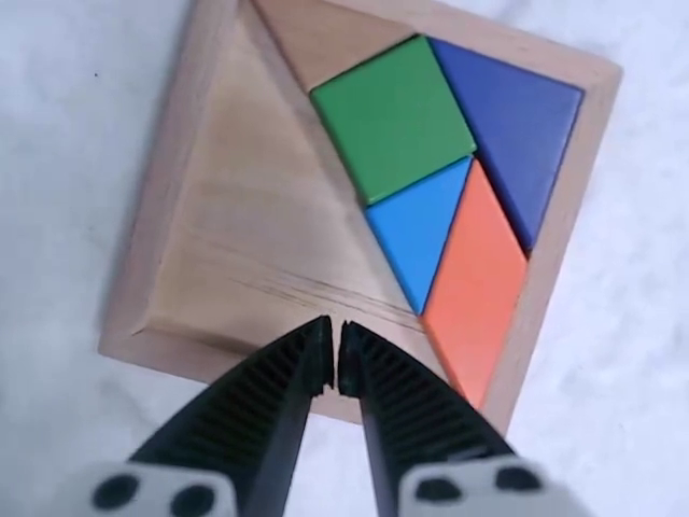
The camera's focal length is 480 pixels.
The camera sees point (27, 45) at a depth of 13.5 cm.
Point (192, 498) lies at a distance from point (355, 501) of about 8.9 cm.
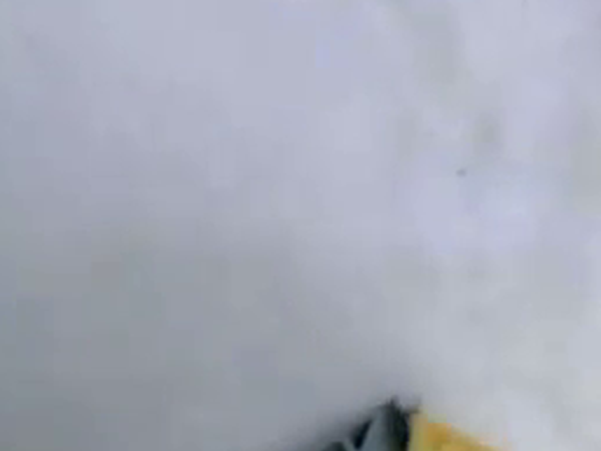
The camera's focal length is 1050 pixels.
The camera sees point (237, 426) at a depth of 12.5 cm.
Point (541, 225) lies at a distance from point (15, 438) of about 6.7 cm.
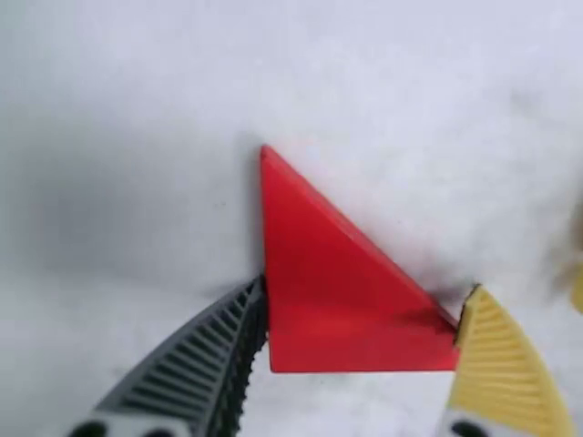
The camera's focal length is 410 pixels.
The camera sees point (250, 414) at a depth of 14.6 cm.
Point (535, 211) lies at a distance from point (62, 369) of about 14.9 cm.
